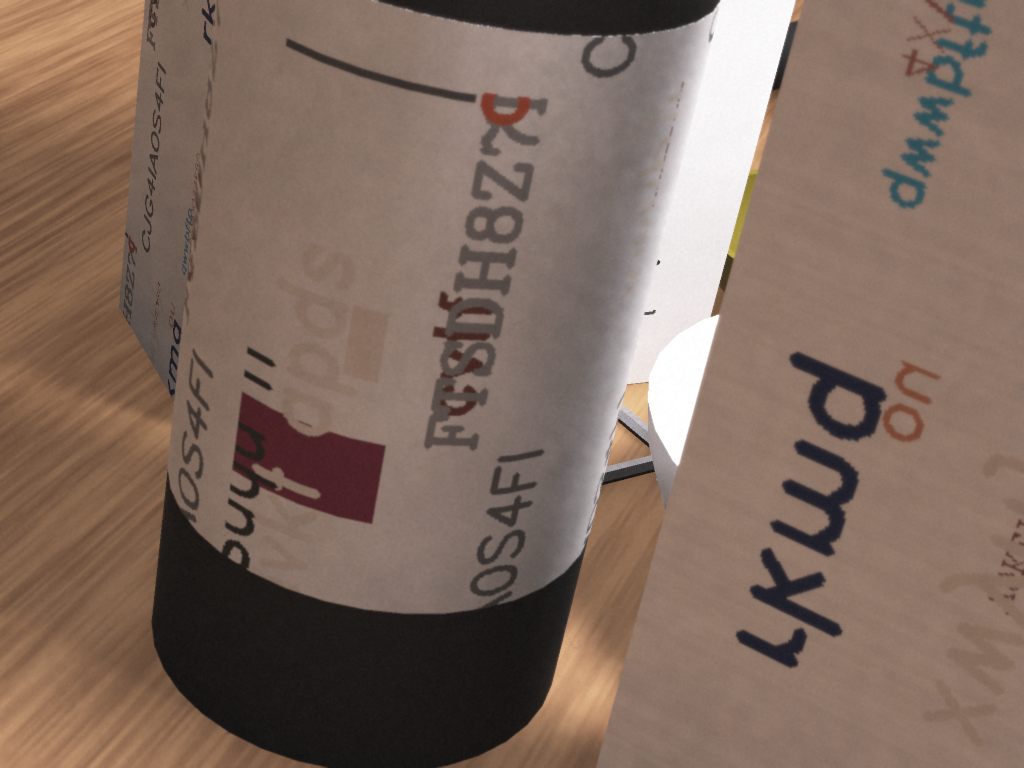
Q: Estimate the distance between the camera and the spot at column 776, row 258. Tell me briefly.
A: Looks like 271 mm.
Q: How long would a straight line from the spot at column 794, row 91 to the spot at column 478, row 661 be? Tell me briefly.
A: About 143 mm, straight-line.
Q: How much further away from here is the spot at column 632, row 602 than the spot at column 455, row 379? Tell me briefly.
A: Something like 110 mm.
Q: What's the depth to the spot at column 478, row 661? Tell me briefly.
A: Approximately 355 mm.
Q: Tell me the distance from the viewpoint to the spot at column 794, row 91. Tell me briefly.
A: Approximately 260 mm.
